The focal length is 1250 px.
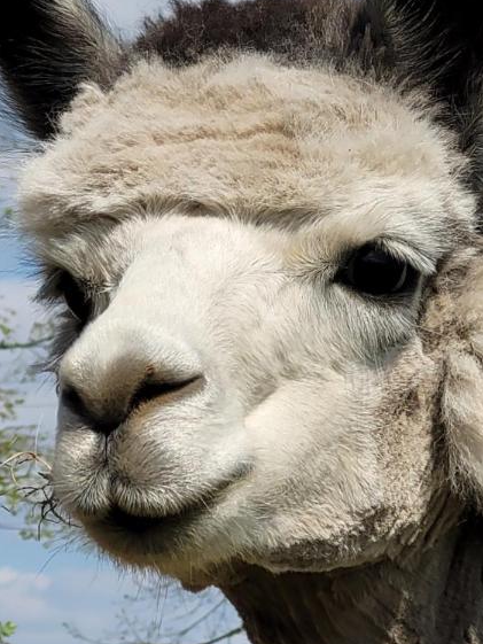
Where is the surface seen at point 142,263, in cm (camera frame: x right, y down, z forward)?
(-23, -14, 291)

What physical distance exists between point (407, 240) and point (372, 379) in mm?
353

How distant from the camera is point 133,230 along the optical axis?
308 cm

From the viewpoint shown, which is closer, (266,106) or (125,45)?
(266,106)

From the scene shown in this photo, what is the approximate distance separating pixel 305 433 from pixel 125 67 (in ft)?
4.54

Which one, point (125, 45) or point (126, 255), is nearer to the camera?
point (126, 255)

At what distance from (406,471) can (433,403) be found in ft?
0.63

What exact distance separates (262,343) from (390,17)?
111 centimetres

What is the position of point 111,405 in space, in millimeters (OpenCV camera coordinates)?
(-270, 174, 2628)

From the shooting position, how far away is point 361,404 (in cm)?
303

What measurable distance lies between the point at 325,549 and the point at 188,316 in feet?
2.15

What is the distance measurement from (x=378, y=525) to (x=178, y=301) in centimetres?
75

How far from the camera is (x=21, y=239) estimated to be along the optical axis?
3762 millimetres

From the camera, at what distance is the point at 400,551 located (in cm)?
314

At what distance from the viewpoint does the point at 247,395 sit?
9.32 feet

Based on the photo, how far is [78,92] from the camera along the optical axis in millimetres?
3815

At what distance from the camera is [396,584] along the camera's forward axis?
3155mm

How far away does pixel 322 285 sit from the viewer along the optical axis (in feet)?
9.99

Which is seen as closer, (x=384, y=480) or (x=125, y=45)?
(x=384, y=480)

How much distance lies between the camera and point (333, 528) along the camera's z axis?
294 centimetres

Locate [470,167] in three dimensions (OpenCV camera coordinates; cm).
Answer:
(63, -43, 343)
